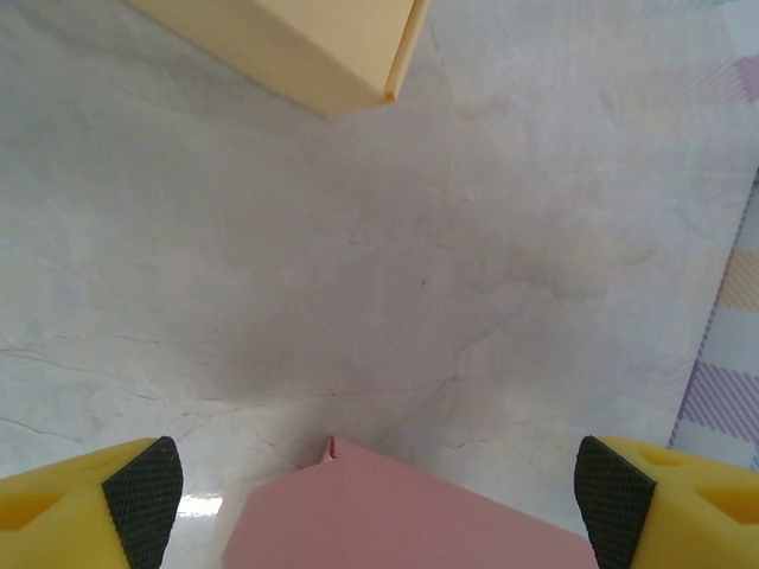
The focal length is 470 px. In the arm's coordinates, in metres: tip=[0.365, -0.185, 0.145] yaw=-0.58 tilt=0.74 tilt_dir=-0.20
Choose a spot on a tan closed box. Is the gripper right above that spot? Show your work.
Tan closed box: at (297, 40)
Going straight down, the gripper lands at: (172, 326)
Gap right in the picture ≈ 0.037 m
Gap up in the picture ≈ 0.104 m
Picture right, in the arm's axes = (cos(yaw), sin(yaw)) = (cos(-0.58), sin(-0.58)) = (0.836, -0.548)
Picture up, in the arm's axes = (-sin(yaw), cos(yaw)) = (0.548, 0.836)
Move = gap right × picture right + gap up × picture up = 0.037 × (0.836, -0.548) + 0.104 × (0.548, 0.836) = (0.088, 0.067) m
New position = tip + move = (0.365, -0.185) + (0.088, 0.067) = (0.453, -0.118) m
Distance to move = √(0.088² + 0.067²) = 0.111 m
Lined up (within 0.02 m)? 0.111 ≥ 0.02, so no
